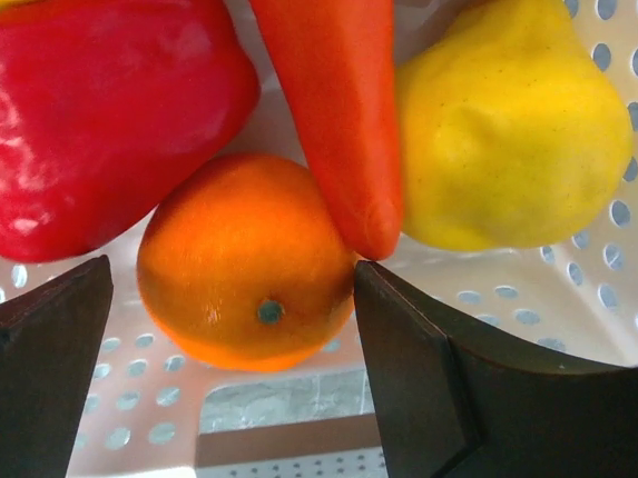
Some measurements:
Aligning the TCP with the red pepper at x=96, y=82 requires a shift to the left.
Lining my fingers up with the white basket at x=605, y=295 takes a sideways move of 4.8 in right.
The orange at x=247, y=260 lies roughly 0.7 in from the fingertips.
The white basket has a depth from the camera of 6.1 in.
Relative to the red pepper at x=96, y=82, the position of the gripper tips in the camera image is lower.
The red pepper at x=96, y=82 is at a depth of 4.8 in.
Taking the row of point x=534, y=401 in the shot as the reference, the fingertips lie above it.
